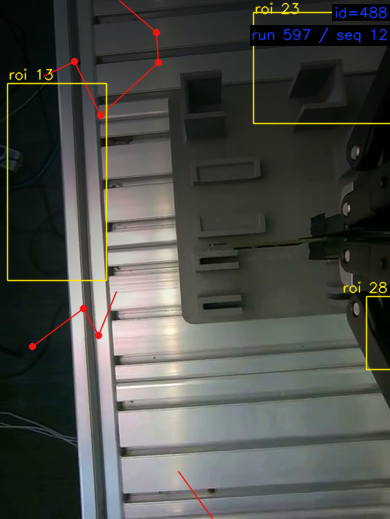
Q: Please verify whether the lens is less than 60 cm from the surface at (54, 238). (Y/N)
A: N.
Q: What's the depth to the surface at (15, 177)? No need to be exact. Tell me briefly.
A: The camera depth at the surface at (15, 177) is 115 cm.
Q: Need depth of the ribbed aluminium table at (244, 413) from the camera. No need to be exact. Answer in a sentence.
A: The ribbed aluminium table at (244, 413) sits 28 cm from the camera.
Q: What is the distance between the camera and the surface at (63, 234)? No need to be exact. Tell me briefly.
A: The surface at (63, 234) is at a depth of 113 cm.
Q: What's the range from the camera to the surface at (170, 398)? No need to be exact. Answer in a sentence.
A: Seen from the camera, the surface at (170, 398) lies at a depth of 28 cm.
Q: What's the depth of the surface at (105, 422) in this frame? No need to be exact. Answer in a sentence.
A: The camera is separated from the surface at (105, 422) by 28 cm.
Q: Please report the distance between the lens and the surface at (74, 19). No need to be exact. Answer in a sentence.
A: In this image, the depth of the surface at (74, 19) is roughly 31 cm.
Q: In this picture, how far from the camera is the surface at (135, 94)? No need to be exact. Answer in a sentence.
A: From the viewpoint of this photo, the surface at (135, 94) is 30 cm away.
